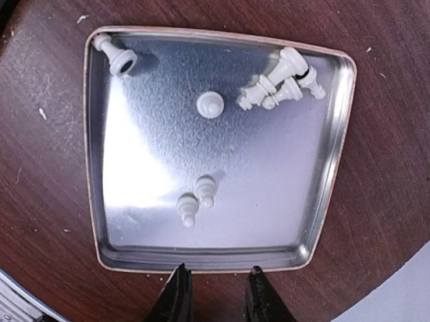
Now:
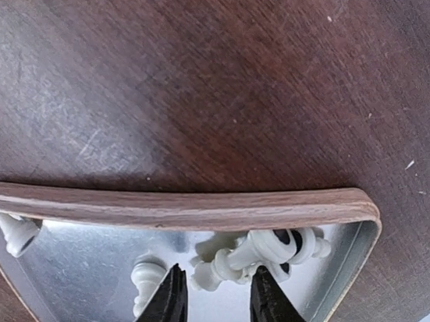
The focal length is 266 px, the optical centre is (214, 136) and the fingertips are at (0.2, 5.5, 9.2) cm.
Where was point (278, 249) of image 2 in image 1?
[302, 62]
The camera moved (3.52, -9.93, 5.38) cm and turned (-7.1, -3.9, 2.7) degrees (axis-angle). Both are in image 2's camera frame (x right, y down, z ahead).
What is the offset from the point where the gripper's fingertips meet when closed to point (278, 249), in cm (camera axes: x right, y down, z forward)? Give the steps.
Same point in image 1: (302, 62)
Lens distortion: too large to triangulate
Estimated depth ≈ 8.1 cm
Right of the camera ≈ 2.1 cm
Down from the camera ≈ 3.8 cm
Offset = (right, down, depth) − fingertips = (2.1, 3.8, 8.1) − (0.2, 5.5, 9.2) = (1.9, -1.7, -1.1) cm
Is that point where the fingertips would close? no
